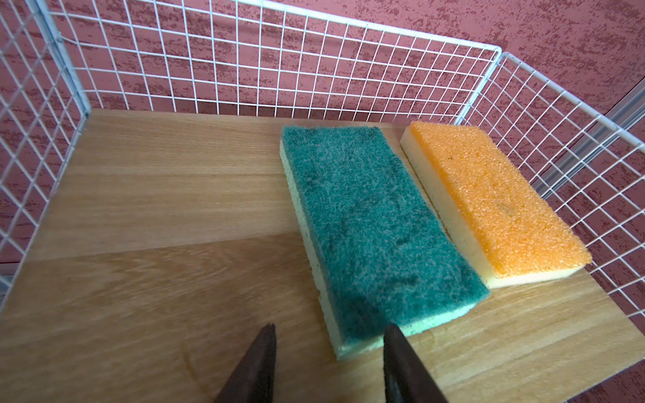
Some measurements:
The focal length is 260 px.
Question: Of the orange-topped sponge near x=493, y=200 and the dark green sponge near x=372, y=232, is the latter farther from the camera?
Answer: no

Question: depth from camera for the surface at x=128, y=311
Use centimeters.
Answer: 10.0 centimeters

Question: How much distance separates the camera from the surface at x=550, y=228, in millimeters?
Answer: 154 millimeters

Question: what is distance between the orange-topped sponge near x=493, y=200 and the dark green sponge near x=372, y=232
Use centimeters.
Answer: 9.1 centimeters

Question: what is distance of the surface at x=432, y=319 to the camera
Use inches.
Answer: 4.2 inches

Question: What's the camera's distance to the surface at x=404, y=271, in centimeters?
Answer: 11.2 centimeters

